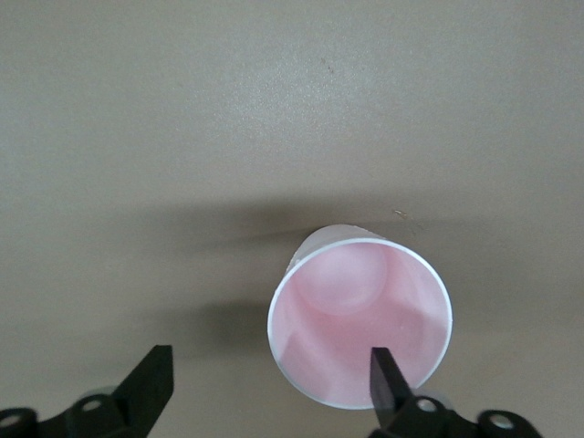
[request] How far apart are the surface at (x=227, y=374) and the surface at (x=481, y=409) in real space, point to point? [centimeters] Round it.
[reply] 18 cm
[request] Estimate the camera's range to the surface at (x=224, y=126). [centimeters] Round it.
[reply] 21 cm
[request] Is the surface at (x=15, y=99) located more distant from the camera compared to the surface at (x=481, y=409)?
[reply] no
